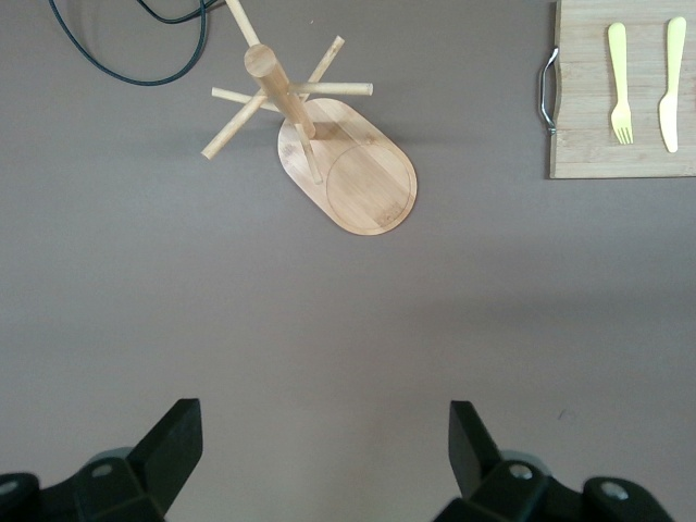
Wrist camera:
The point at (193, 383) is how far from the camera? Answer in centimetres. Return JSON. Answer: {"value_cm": 64.9}
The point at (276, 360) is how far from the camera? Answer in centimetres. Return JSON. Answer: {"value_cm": 64.3}
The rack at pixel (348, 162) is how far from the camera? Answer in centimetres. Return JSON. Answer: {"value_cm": 59.4}
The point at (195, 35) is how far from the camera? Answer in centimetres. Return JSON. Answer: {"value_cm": 58.4}
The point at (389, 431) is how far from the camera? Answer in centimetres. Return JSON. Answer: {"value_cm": 65.4}
